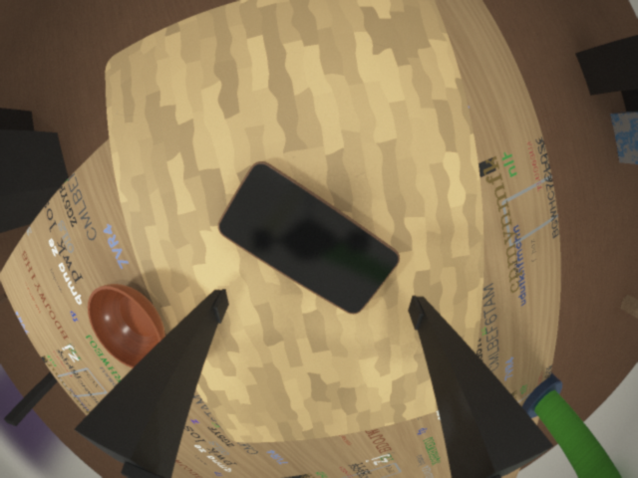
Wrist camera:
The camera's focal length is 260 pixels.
Prompt: How far is it from the spot at (339, 138) over to the bowl @ (125, 322)?
Response: ~29.0 centimeters

Prompt: Not the pixel distance, the real one: how far is the spot at (327, 227) from the phone @ (307, 239)?
Response: I'd say 1.8 centimeters.

Prompt: What depth would a depth sensor at the camera report for the spot at (327, 227)?
Response: Somewhere near 20.7 centimeters.

